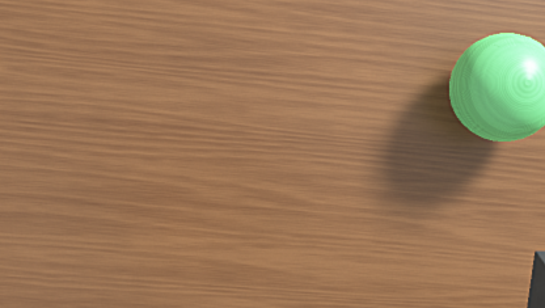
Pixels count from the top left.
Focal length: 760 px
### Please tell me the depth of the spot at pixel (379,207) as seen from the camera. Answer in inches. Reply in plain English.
From the viewpoint of this photo, the spot at pixel (379,207) is 16.6 in away.

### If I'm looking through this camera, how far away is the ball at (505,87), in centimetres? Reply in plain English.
The camera sees the ball at (505,87) at a depth of 37.4 cm.

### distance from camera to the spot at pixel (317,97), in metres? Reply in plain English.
The distance between the lens and the spot at pixel (317,97) is 0.419 m.

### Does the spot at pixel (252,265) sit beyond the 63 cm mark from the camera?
no

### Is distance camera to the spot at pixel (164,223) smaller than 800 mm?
yes

